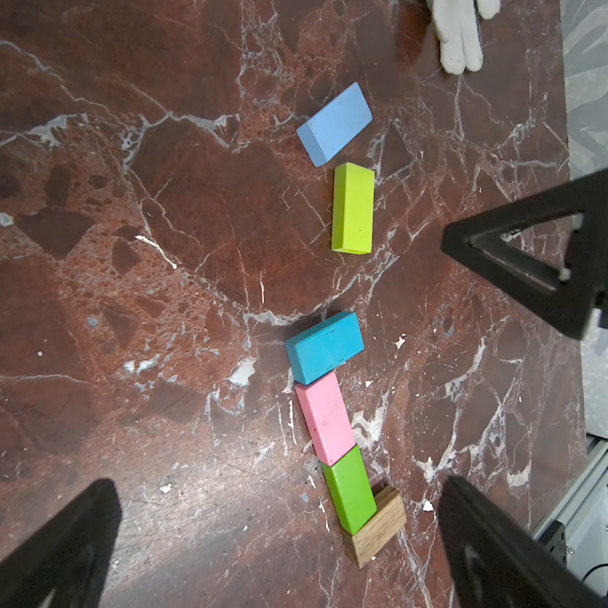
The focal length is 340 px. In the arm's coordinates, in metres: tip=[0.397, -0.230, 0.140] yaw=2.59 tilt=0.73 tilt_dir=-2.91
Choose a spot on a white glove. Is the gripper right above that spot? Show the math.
White glove: at (460, 37)
Going straight down, the gripper lands at: (166, 397)
Error right in the image ~ 0.278 m
Error up in the image ~ 0.298 m
Image right, in the arm's axes = (cos(yaw), sin(yaw)) = (cos(2.59), sin(2.59)) = (-0.852, 0.524)
Image up, in the arm's axes = (-sin(yaw), cos(yaw)) = (-0.524, -0.852)
Move = error right * image right + error up * image up = 0.278 * (-0.852, 0.524) + 0.298 * (-0.524, -0.852) = (-0.393, -0.108) m
Target = tip + move = (0.397, -0.230) + (-0.393, -0.108) = (0.004, -0.338) m
Distance to move = sqrt((-0.393)**2 + (-0.108)**2) = 0.408 m
Lined up (within 0.02 m)? 0.408 >= 0.02, so no
